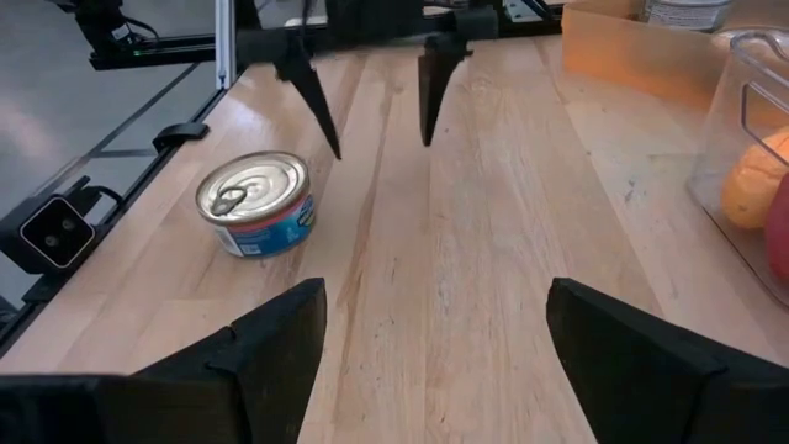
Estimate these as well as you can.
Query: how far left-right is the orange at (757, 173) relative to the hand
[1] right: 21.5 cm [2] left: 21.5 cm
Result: 1
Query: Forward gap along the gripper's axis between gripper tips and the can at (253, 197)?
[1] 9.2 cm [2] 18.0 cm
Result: 2
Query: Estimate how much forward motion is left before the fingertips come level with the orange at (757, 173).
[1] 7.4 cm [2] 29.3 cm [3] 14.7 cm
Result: 3
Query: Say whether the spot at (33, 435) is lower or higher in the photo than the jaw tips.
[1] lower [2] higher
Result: 1
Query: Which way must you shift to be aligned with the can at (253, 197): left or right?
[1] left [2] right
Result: 1
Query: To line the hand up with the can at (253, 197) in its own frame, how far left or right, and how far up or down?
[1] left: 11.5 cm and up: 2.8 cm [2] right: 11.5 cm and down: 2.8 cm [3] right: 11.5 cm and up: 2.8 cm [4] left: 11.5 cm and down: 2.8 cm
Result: 4
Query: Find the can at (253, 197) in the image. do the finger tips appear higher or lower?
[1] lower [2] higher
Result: 1
